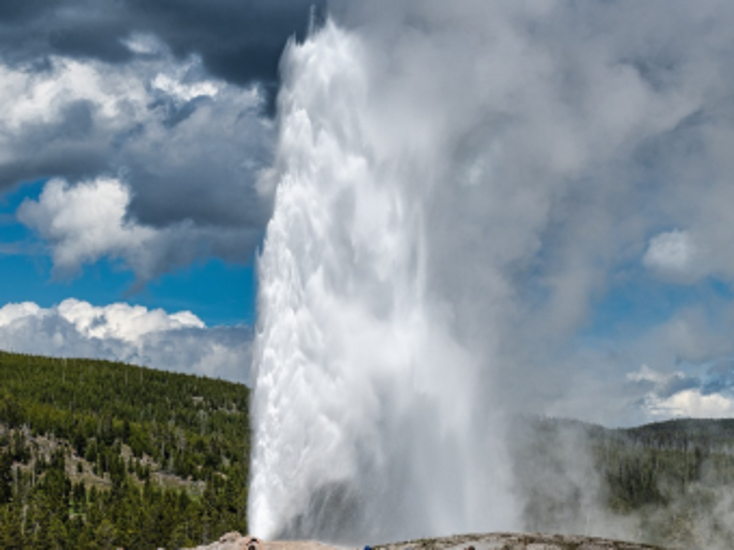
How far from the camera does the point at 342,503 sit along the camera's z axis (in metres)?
40.3

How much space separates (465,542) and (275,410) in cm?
1055

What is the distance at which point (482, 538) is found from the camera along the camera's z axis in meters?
34.0

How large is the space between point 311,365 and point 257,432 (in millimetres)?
3009

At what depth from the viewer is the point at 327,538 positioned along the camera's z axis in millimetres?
38858

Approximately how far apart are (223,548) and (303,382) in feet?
33.4

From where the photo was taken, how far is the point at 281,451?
136 ft

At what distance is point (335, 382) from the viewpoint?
4231 cm

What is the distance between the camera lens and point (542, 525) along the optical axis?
60056 millimetres

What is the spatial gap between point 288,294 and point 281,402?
13.9 ft

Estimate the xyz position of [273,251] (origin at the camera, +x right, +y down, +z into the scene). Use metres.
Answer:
(-3.51, -0.87, 44.89)

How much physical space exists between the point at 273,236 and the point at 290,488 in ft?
32.3

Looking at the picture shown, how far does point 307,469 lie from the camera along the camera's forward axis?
40868mm

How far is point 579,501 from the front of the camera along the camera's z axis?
76.5 metres

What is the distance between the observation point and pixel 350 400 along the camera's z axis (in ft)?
138

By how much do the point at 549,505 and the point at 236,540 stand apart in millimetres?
33988

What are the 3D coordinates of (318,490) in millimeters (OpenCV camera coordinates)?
(-1641, 7235, 40472)

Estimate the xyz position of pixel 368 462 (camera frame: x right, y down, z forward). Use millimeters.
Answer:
(15, 6466, 41693)
